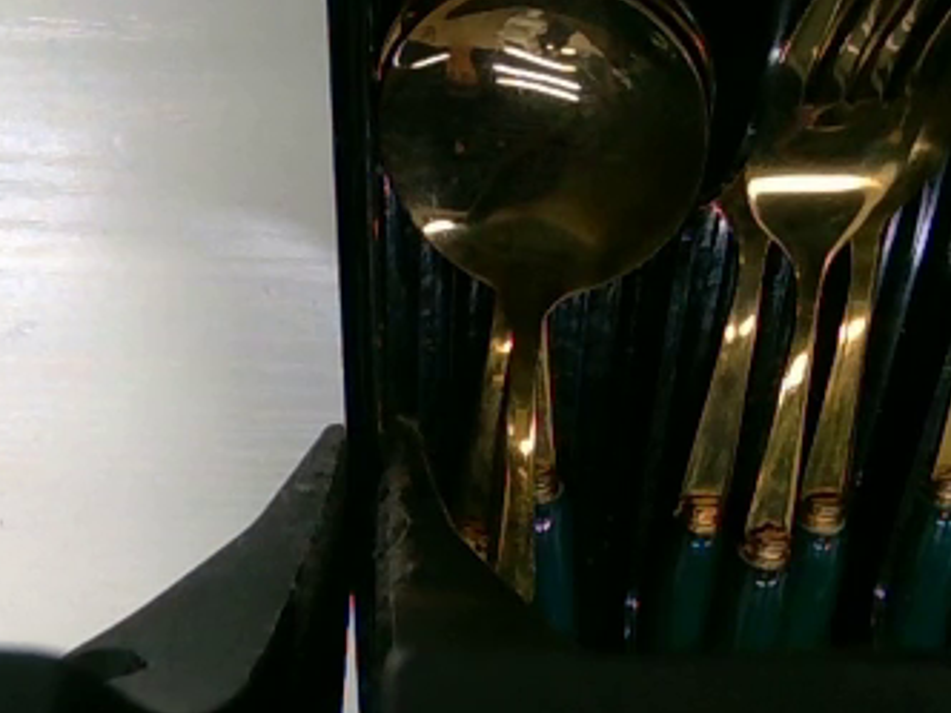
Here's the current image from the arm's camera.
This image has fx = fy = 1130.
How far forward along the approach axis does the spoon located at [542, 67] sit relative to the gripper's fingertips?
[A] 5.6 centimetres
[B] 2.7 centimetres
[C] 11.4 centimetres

B

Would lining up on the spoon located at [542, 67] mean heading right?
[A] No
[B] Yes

B

